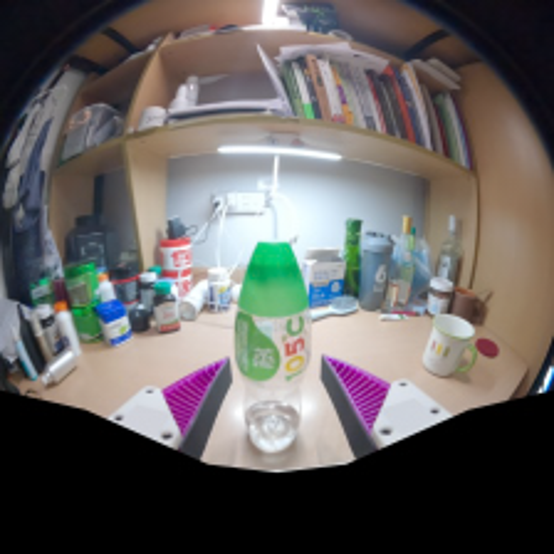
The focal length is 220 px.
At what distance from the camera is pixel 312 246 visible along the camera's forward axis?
0.81 m

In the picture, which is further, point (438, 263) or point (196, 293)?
point (438, 263)

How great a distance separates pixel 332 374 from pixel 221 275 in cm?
44.7

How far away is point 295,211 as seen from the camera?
30.13 inches

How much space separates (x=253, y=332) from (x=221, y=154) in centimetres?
74.3

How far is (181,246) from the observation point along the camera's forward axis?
0.57 metres

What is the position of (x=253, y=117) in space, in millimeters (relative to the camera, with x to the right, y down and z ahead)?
(-47, -314, 342)

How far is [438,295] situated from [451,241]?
0.20 metres

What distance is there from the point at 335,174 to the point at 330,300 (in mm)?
480

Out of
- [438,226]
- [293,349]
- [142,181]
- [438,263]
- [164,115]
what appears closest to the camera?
[293,349]

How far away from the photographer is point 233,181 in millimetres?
712

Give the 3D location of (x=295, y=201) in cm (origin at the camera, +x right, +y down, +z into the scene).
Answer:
(6.7, -27.2, 75.7)

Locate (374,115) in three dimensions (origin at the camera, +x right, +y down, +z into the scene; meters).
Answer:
(0.247, -0.408, 0.387)

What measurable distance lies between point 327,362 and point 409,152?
0.55 metres

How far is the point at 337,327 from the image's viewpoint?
0.49 meters

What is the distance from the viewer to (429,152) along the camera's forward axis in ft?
1.23

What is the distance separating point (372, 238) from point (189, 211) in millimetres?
624

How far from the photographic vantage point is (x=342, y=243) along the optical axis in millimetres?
809

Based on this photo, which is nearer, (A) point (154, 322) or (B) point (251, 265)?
(B) point (251, 265)

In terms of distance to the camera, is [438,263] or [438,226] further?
[438,226]

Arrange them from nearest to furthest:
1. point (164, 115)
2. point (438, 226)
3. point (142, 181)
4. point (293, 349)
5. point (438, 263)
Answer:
point (293, 349)
point (164, 115)
point (142, 181)
point (438, 263)
point (438, 226)

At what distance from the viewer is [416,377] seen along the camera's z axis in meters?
0.29

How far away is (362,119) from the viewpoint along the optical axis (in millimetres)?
392
